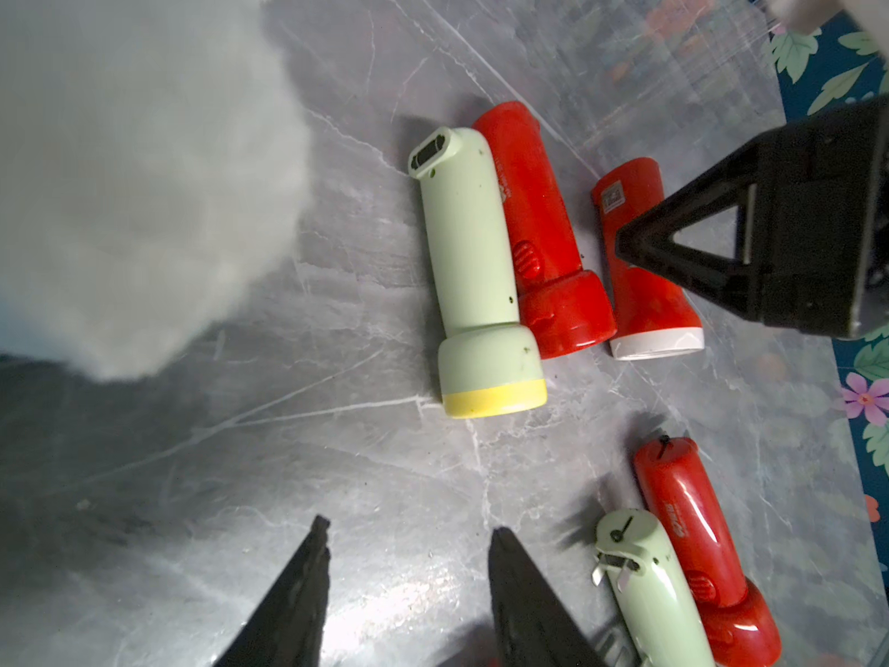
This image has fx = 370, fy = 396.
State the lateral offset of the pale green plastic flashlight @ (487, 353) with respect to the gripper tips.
2.9 cm right
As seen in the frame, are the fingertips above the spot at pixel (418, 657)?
yes
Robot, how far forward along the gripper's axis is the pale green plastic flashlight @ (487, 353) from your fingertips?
around 7.0 cm
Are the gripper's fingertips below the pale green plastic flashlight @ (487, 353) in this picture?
yes
